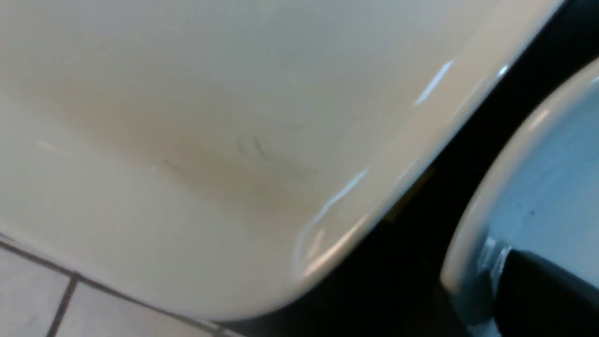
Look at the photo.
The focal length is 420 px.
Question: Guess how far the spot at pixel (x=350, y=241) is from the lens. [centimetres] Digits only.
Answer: 9.9

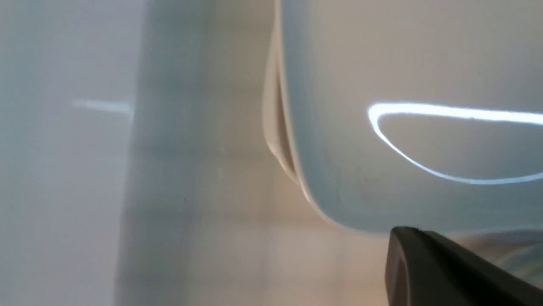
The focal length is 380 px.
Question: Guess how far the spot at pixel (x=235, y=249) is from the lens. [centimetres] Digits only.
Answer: 22.3

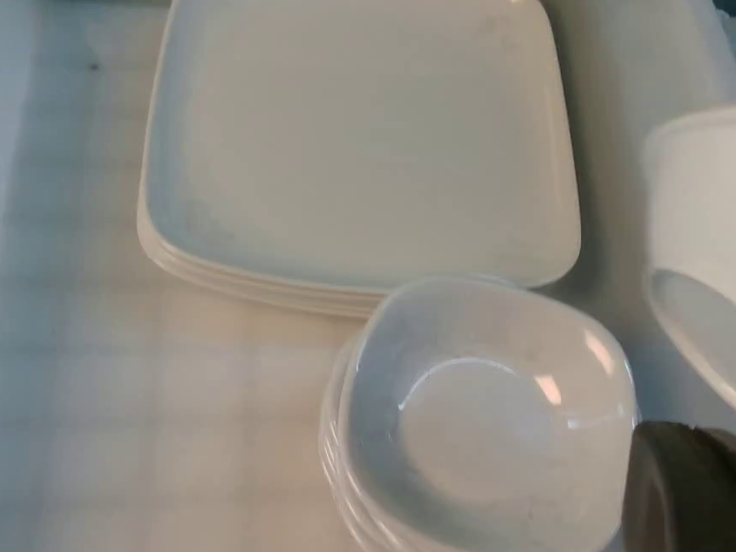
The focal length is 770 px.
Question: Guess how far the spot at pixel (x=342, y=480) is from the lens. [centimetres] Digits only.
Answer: 30.9

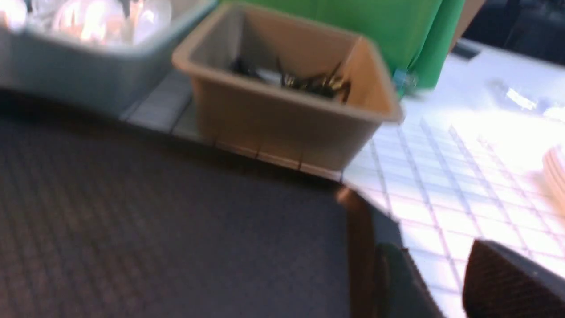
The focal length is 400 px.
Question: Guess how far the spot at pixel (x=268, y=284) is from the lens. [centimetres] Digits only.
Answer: 28.1

